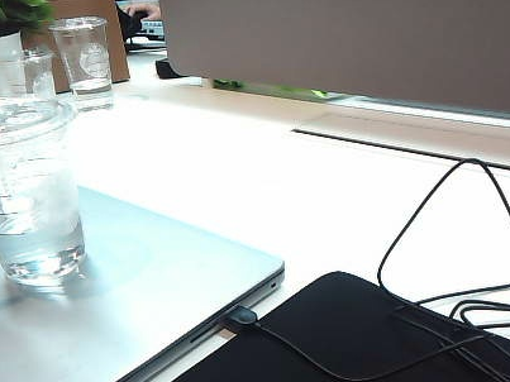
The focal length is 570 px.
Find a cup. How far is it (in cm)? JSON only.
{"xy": [8, 141], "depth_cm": 37.9}
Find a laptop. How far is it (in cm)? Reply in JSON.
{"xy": [33, 359], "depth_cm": 36.6}
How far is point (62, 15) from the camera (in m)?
1.054
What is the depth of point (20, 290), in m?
0.441
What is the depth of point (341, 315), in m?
0.400
